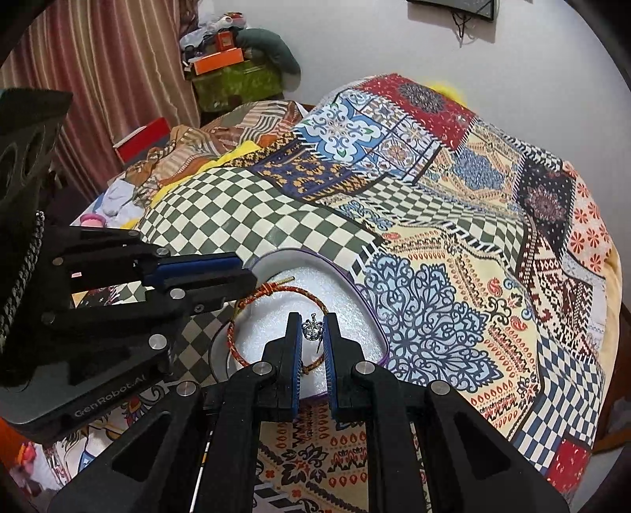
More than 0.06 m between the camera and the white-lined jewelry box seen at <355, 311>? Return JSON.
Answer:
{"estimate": true}
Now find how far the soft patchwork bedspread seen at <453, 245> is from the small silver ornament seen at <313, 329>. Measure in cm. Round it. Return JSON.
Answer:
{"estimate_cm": 15}
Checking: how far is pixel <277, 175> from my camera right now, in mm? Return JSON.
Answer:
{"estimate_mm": 257}
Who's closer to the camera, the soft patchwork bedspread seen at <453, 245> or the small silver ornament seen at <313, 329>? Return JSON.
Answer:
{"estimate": "small silver ornament"}
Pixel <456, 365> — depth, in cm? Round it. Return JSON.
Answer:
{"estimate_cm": 13}
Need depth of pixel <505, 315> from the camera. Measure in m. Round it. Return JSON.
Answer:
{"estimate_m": 0.14}
